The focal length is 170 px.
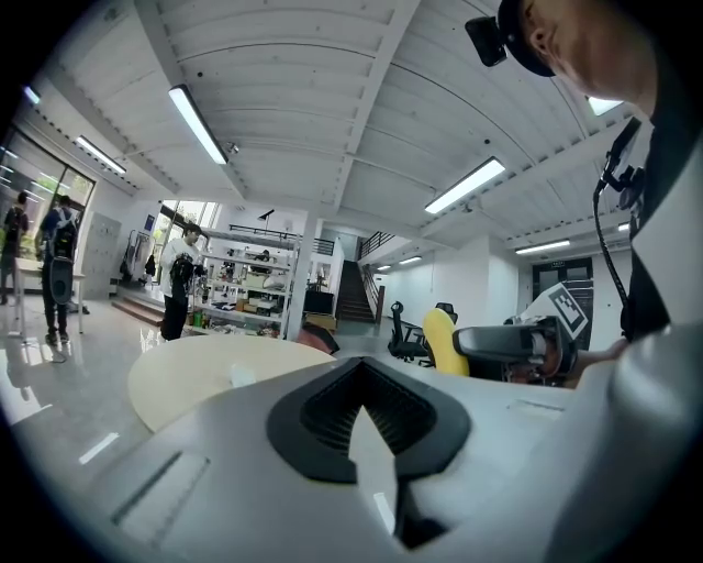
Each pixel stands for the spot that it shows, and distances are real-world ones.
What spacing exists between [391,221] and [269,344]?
3.267 metres

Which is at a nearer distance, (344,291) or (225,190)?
(225,190)

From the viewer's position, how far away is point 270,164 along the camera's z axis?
2.036 m

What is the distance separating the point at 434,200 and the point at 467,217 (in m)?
1.373

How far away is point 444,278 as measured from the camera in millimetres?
4198

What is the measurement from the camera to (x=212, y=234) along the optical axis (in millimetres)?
2416

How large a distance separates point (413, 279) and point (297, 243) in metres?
4.191

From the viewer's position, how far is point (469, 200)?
2.160 metres

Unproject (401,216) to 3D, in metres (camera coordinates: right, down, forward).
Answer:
(0.968, -1.300, 3.227)

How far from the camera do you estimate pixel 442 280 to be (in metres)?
4.249

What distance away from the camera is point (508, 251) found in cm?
316.1

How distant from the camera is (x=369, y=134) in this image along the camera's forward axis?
1460 millimetres

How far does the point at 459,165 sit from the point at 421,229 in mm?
2000

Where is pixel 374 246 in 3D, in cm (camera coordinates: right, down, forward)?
(66.5, -109.7, 553.9)

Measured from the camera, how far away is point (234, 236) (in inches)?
97.46

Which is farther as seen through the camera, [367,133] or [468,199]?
[468,199]

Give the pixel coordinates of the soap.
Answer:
[441,340]

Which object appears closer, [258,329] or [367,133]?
[367,133]
